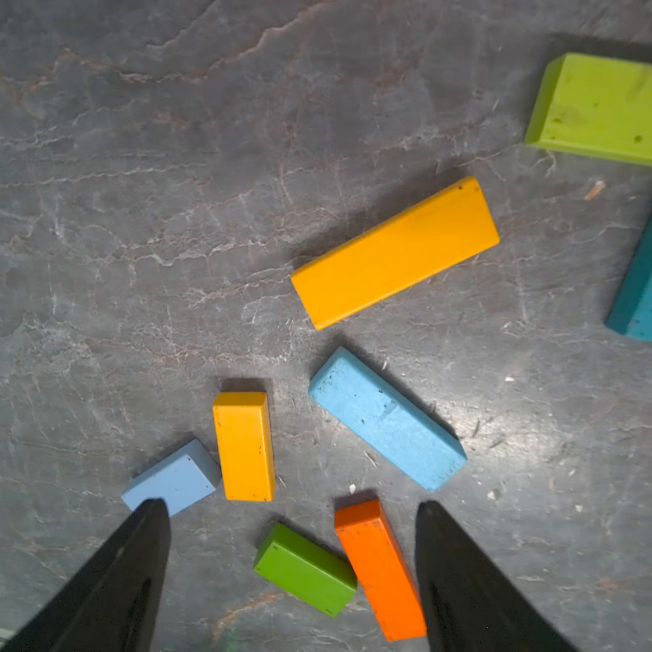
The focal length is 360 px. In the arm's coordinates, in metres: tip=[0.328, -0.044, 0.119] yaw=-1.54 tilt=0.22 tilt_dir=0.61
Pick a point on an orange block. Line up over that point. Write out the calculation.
Orange block: at (361, 524)
Where the gripper would land: (313, 355)
Error right in the image ~ 0.029 m
Error up in the image ~ -0.092 m
Image right, in the arm's axes = (cos(yaw), sin(yaw)) = (cos(-1.54), sin(-1.54)) = (0.031, -1.000)
Image up, in the arm's axes = (-sin(yaw), cos(yaw)) = (1.000, 0.031)
Move = error right * image right + error up * image up = 0.029 * (0.031, -1.000) + (-0.092) * (1.000, 0.031) = (-0.091, -0.032) m
New position = tip + move = (0.328, -0.044) + (-0.091, -0.032) = (0.237, -0.076) m
Length of the move = sqrt((-0.091)**2 + (-0.032)**2) = 0.096 m
Lined up before moving (within 0.02 m)? 0.096 >= 0.02, so no
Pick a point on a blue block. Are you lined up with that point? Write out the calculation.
Blue block: at (350, 390)
Where the gripper would land: (313, 355)
Error right in the image ~ 0.020 m
Error up in the image ~ -0.012 m
Image right, in the arm's axes = (cos(yaw), sin(yaw)) = (cos(-1.54), sin(-1.54)) = (0.031, -1.000)
Image up, in the arm's axes = (-sin(yaw), cos(yaw)) = (1.000, 0.031)
Move = error right * image right + error up * image up = 0.020 * (0.031, -1.000) + (-0.012) * (1.000, 0.031) = (-0.011, -0.020) m
New position = tip + move = (0.328, -0.044) + (-0.011, -0.020) = (0.317, -0.064) m
Length of the move = sqrt((-0.011)**2 + (-0.020)**2) = 0.023 m
Lined up (within 0.02 m)? 0.023 >= 0.02, so no
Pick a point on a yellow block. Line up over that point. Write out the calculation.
Yellow block: at (441, 232)
Where the gripper would land: (313, 355)
Error right in the image ~ 0.056 m
Error up in the image ~ 0.063 m
Image right, in the arm's axes = (cos(yaw), sin(yaw)) = (cos(-1.54), sin(-1.54)) = (0.031, -1.000)
Image up, in the arm's axes = (-sin(yaw), cos(yaw)) = (1.000, 0.031)
Move = error right * image right + error up * image up = 0.056 * (0.031, -1.000) + 0.063 * (1.000, 0.031) = (0.065, -0.054) m
New position = tip + move = (0.328, -0.044) + (0.065, -0.054) = (0.393, -0.098) m
Length of the move = sqrt(0.065**2 + (-0.054)**2) = 0.085 m
Lined up before moving (within 0.02 m)? 0.085 >= 0.02, so no
